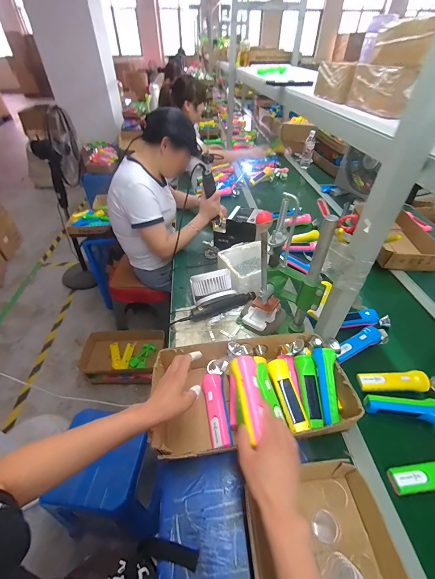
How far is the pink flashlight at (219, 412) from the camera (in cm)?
61.2
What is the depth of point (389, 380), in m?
0.620
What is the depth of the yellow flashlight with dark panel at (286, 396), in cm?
57.4
